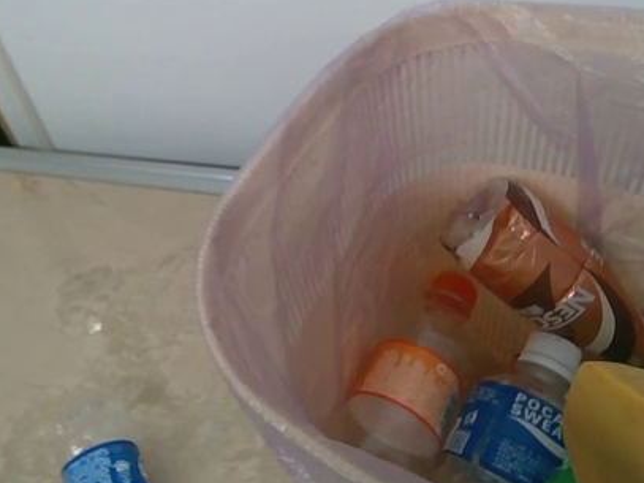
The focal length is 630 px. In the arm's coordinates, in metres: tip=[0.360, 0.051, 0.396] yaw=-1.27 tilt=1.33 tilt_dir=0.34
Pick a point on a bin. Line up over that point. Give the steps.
Bin: at (233, 312)
Where the gripper would land: below the picture
Gap right in the picture ≈ -0.028 m
Gap up in the picture ≈ 0.089 m
Picture right, in the arm's axes = (cos(yaw), sin(yaw)) = (cos(-1.27), sin(-1.27)) = (0.296, -0.955)
Picture up, in the arm's axes = (-sin(yaw), cos(yaw)) = (0.955, 0.296)
Move = gap right · picture right + gap up · picture up = -0.028 · (0.296, -0.955) + 0.089 · (0.955, 0.296) = (0.077, 0.053) m
Target = tip + move = (0.360, 0.051) + (0.077, 0.053) = (0.437, 0.104) m
Length of the move = √(0.077² + 0.053²) = 0.093 m
Already lined up (within 0.02 m)? 0.093 ≥ 0.02, so no
